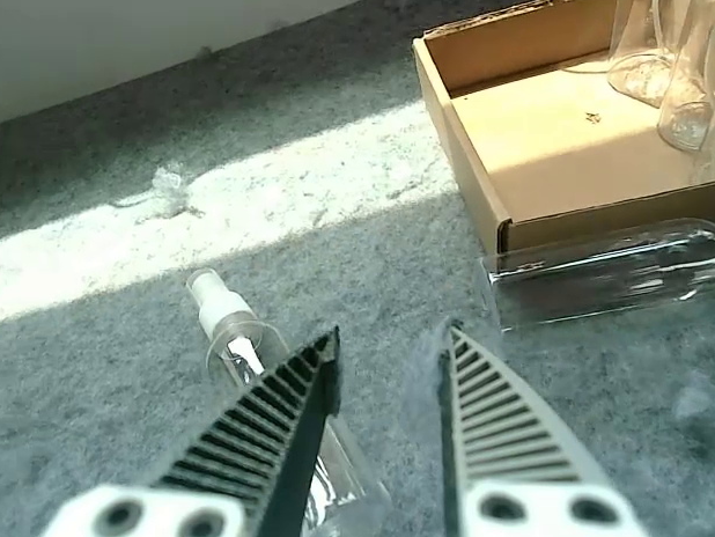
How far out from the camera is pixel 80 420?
0.793 ft

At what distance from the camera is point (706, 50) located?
270 mm

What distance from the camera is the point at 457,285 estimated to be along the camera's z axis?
9.54 inches

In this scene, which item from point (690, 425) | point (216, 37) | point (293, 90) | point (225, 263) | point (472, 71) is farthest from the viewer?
point (216, 37)

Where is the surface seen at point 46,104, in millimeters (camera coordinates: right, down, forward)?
(-254, -134, 425)

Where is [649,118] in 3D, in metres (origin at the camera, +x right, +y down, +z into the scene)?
(0.156, -0.080, 0.280)

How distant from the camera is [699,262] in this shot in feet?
0.73

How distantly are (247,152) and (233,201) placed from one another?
0.04m

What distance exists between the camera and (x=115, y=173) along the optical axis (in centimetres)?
35.3

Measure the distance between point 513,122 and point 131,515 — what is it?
0.921 feet

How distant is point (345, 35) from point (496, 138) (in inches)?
6.75

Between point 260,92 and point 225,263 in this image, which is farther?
point 260,92

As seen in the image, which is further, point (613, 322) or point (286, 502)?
point (613, 322)

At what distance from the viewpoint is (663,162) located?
26.0 cm

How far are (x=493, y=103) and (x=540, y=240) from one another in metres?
0.13

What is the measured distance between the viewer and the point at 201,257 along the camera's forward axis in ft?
0.94

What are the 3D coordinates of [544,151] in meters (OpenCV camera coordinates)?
(0.100, -0.063, 0.281)

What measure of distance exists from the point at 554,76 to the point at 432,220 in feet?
0.42

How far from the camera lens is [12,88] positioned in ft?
1.35

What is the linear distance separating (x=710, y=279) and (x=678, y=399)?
0.06 meters

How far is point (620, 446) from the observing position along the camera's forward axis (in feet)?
0.62

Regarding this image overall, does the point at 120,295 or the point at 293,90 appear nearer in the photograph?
the point at 120,295

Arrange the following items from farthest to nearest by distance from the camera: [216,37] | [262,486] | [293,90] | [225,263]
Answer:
[216,37] > [293,90] > [225,263] > [262,486]
